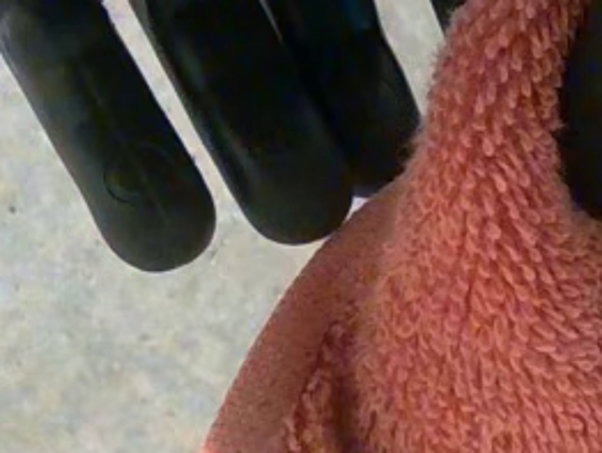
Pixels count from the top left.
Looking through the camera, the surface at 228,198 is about 64.0 centimetres away.
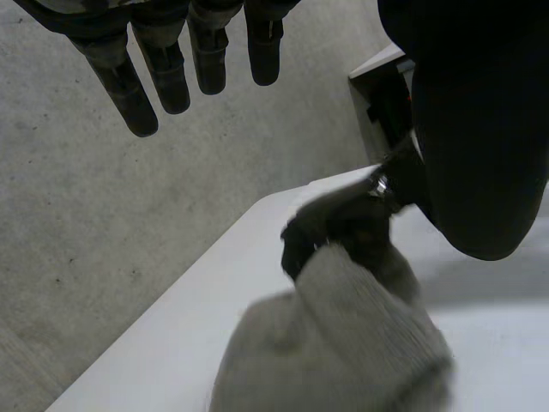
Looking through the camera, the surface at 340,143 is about 147.5 centimetres away.
